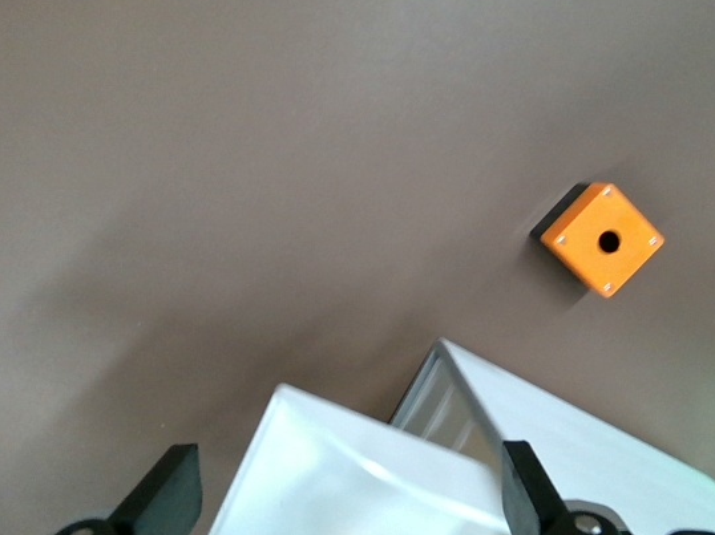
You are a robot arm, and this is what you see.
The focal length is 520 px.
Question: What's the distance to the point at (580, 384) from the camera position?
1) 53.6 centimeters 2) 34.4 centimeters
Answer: 1

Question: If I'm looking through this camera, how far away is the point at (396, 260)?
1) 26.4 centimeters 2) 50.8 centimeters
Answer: 2

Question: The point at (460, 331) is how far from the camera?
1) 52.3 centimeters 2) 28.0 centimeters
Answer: 1

